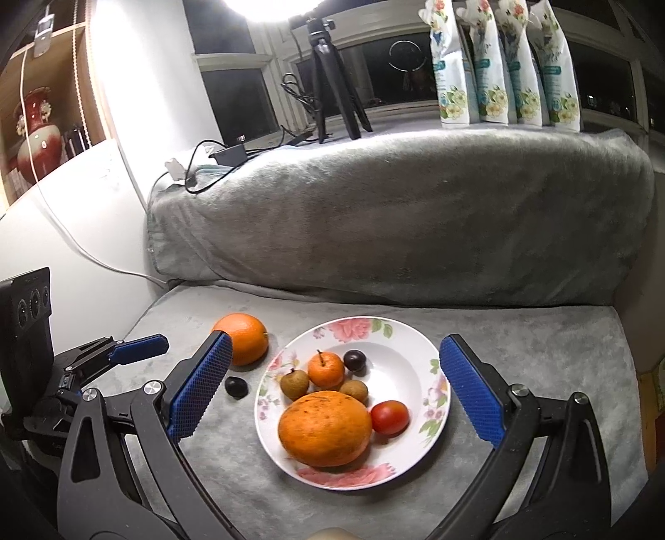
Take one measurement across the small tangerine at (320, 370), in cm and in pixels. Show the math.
True size ≈ 3.7 cm
Endpoints: (306, 370), (345, 371)
Size in the image = √((345 − 306)² + (371 − 370)²) = 39 px
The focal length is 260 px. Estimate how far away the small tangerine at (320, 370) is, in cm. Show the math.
Distance = focal length × true size ÷ size in the image = 260 × 3.7 ÷ 39 = 24.7 cm
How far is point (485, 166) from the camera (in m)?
0.19
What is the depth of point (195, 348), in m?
0.34
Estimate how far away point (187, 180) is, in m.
0.36
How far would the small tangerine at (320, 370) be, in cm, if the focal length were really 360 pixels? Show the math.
Distance = focal length × true size ÷ size in the image = 360 × 3.7 ÷ 39 = 34.2 cm
